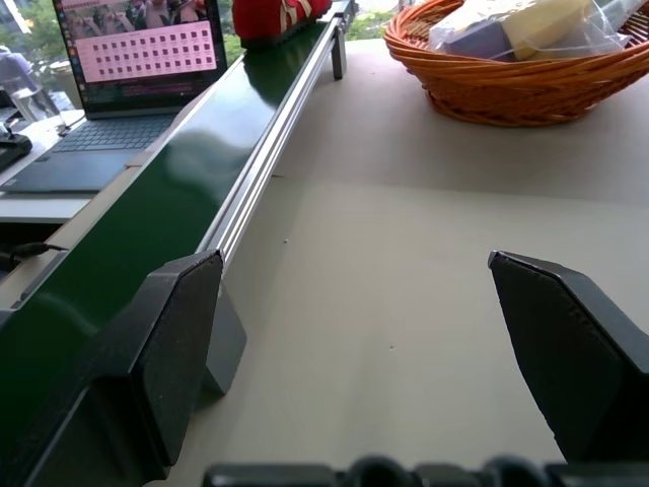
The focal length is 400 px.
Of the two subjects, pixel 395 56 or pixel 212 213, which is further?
pixel 395 56

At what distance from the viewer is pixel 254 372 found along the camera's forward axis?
0.696 feet

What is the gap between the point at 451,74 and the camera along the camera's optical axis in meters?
0.343

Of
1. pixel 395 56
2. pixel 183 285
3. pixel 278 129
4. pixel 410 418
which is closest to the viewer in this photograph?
pixel 183 285

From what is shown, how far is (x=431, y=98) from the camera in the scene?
0.433 m

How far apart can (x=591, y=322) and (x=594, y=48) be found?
1.178 ft

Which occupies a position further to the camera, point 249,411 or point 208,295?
point 249,411

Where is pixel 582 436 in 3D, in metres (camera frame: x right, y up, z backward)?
(0.045, -0.034, -0.069)

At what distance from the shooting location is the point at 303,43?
43.3 cm

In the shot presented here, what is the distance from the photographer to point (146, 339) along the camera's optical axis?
0.063m

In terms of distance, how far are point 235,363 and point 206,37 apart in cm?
67.1

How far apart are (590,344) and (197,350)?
0.241ft

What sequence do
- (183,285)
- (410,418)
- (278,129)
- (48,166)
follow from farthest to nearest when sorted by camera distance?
(48,166)
(278,129)
(410,418)
(183,285)

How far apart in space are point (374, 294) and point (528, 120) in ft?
0.805

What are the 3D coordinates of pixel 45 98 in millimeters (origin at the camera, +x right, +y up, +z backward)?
(-573, 302, -816)

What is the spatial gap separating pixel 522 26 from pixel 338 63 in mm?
245

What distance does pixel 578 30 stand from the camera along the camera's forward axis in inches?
12.86

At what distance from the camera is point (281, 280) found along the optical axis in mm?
264

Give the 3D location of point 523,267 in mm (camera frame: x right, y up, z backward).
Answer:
(46, -5, -90)

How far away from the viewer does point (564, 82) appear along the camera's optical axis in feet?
1.015

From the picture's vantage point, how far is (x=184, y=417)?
75mm

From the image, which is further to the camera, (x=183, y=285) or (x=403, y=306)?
(x=403, y=306)

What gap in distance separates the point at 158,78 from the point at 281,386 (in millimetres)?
741
